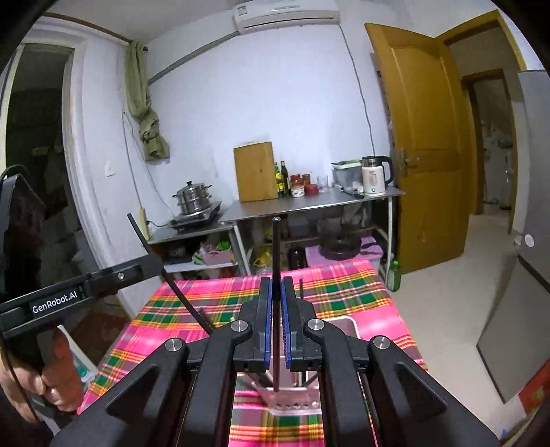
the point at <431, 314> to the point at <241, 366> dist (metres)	1.518
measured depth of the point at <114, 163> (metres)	1.108
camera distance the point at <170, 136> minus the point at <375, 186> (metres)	0.375
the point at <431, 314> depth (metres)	1.031
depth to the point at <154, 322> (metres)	0.525
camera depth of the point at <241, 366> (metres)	0.066
